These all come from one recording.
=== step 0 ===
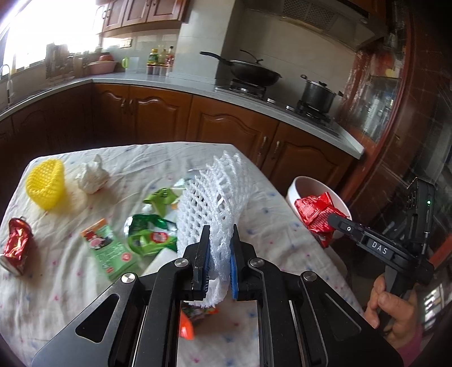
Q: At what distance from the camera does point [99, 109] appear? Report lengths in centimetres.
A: 102.0 cm
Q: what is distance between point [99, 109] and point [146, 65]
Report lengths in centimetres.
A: 58.8 cm
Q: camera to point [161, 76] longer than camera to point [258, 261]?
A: Yes
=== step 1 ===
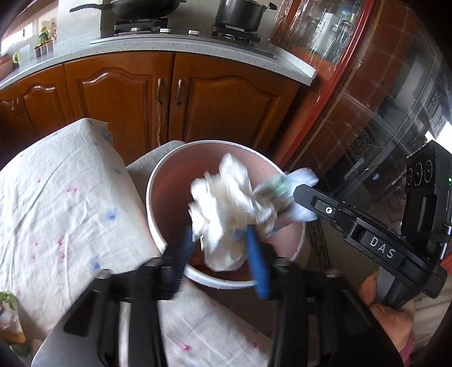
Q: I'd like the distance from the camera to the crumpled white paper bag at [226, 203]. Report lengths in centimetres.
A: 12.6 cm
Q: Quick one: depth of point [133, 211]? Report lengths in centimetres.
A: 19.2 cm
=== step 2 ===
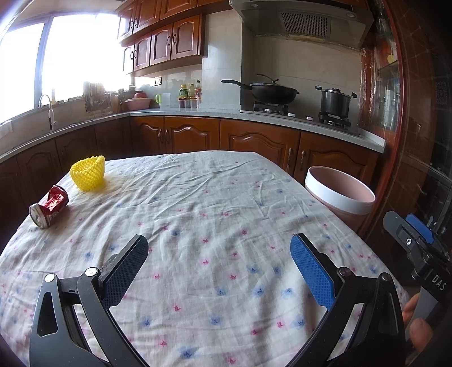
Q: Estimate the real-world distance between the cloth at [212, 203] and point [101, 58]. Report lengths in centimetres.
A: 229.5 cm
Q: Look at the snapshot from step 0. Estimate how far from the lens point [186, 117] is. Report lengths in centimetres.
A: 89.2 cm
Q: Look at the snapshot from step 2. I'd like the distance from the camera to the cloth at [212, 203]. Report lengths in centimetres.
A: 31.6 cm
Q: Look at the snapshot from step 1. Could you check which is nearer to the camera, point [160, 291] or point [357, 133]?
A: Point [160, 291]
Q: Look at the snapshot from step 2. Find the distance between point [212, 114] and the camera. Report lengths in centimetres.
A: 97.1 cm
